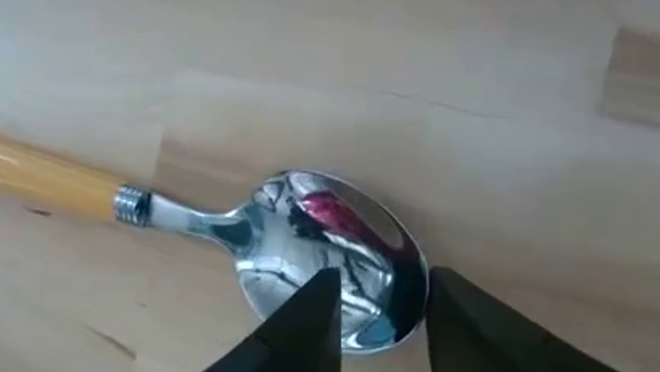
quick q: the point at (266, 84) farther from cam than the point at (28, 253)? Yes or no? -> no
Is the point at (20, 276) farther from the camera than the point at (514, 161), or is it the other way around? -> the point at (20, 276)
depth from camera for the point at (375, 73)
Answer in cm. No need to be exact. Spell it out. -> thirteen centimetres
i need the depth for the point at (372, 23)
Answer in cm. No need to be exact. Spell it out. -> thirteen centimetres
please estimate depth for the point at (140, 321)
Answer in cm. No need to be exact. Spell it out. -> sixteen centimetres
